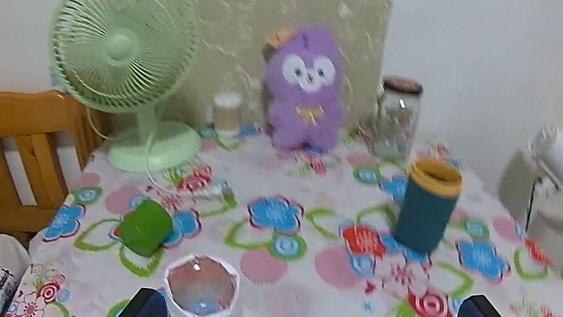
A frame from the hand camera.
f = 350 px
The span of the purple plush toy from edge to edge is 5 inches.
The real-world distance between the green fan @ (x=124, y=32) and the purple plush toy @ (x=304, y=73) is approximately 13 inches.
The camera is separated from the green fan by 15 inches.
